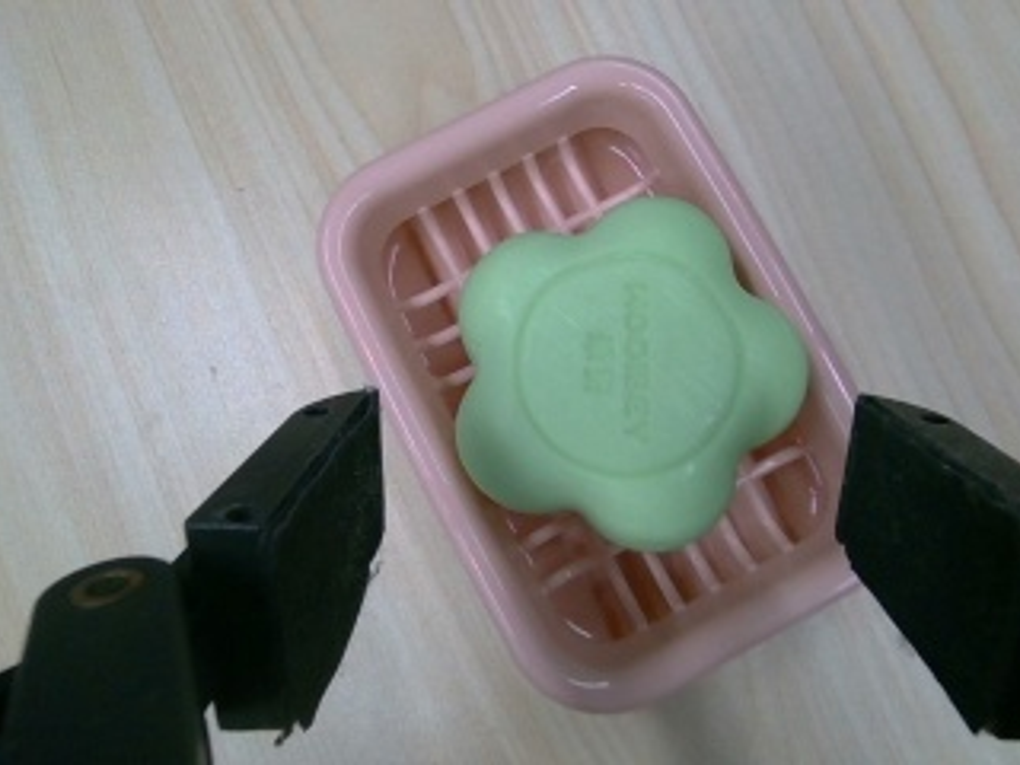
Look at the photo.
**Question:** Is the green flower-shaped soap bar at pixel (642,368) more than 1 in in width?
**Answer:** yes

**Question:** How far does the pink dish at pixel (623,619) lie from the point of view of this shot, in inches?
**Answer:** Roughly 5.8 in.

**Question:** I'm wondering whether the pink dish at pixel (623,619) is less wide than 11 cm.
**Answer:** yes

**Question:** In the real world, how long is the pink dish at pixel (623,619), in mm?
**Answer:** I'd say 120 mm.

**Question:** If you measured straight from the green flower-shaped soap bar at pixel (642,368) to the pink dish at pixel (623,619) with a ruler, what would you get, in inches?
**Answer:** About 2.4 in, straight-line.

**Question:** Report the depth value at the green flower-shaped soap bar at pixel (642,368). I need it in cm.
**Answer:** About 11.7 cm from the camera.

